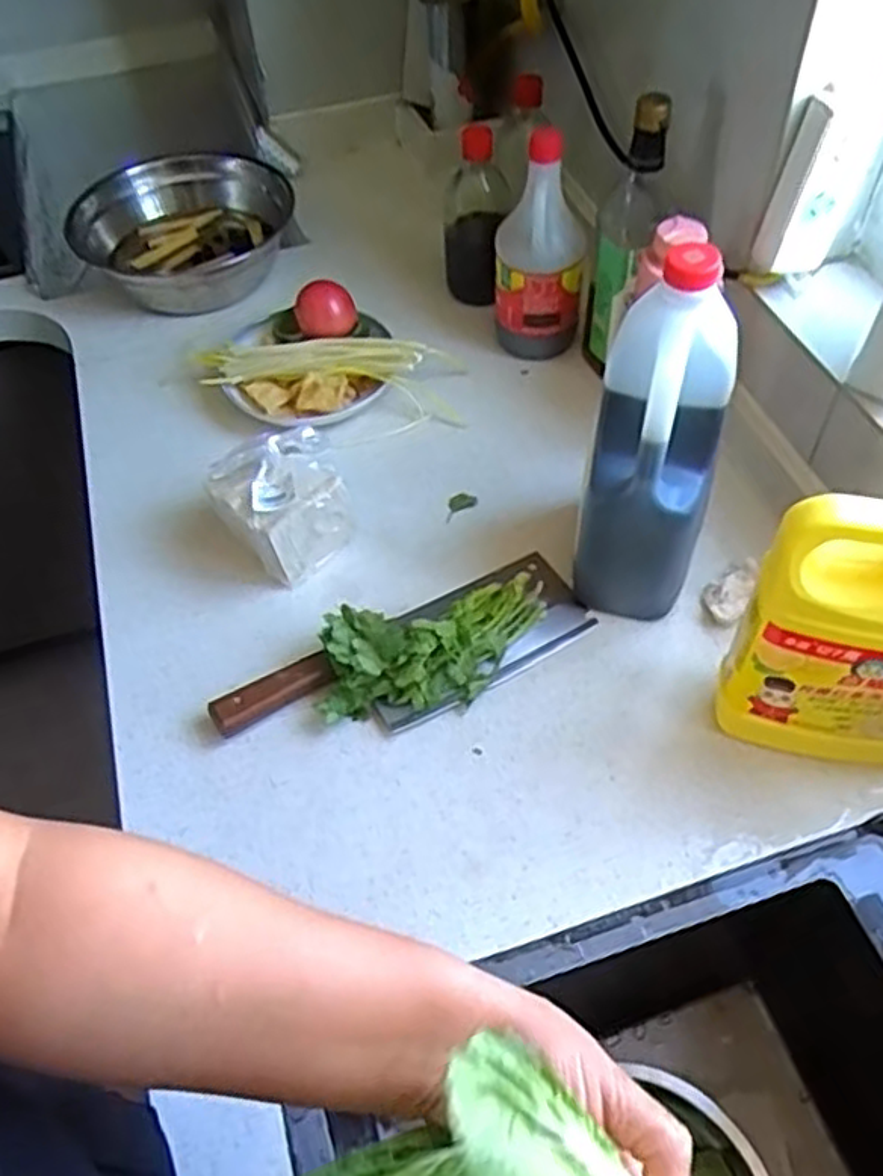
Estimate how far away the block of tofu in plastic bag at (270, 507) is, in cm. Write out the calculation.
Endpoints: (244, 443), (315, 572)
Physical size: about 12.3 cm
Size in pixels = sqrt((315 - 244)^2 + (572 - 443)^2) = 147 px
Focal length: about 880 px
Distance from the camera = focal length * physical size / size in pixels = 880 * 12.3 / 147 = 73.6 cm
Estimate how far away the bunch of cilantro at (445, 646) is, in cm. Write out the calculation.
Endpoints: (322, 649), (544, 607)
Physical size: about 17.3 cm
Size in pixels = sqrt((544 - 322)^2 + (649 - 607)^2) = 226 px
Distance from the camera = focal length * physical size / size in pixels = 880 * 17.3 / 226 = 67.4 cm
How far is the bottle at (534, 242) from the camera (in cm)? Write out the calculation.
Endpoints: (540, 125), (540, 360)
Physical size: about 22.7 cm
Size in pixels = 360 - 125 = 235 px
Distance from the camera = focal length * physical size / size in pixels = 880 * 22.7 / 235 = 85.0 cm
